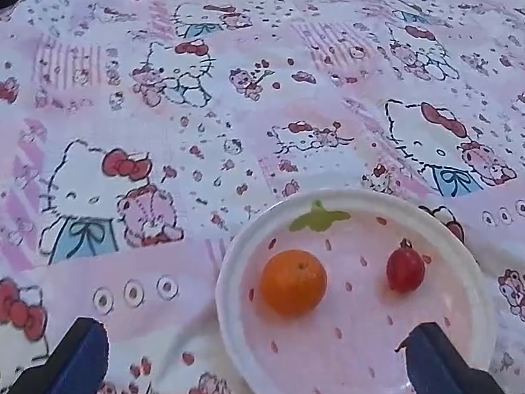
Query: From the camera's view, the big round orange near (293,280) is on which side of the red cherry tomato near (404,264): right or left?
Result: left
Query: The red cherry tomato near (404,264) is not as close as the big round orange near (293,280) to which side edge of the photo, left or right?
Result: left
